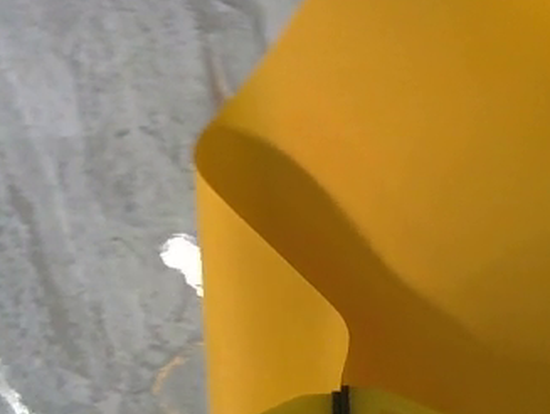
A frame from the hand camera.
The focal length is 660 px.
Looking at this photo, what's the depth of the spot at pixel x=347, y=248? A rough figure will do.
approx. 12 cm
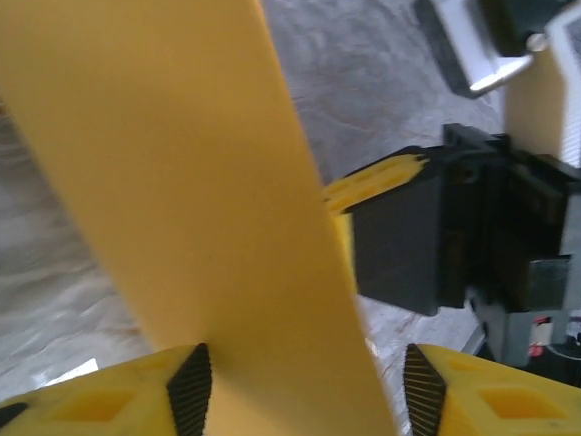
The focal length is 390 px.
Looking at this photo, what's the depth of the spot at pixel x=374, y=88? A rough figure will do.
approx. 23 cm
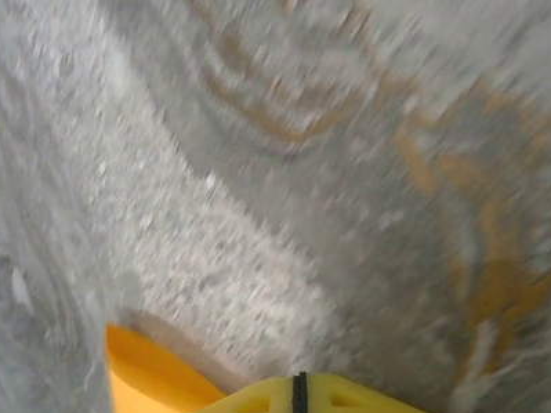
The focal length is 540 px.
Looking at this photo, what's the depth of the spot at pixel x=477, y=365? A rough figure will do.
approx. 7 cm
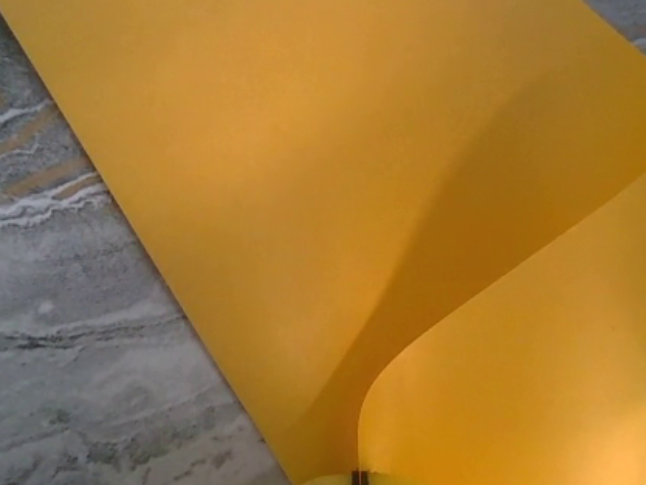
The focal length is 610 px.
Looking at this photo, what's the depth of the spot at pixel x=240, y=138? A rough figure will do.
approx. 9 cm
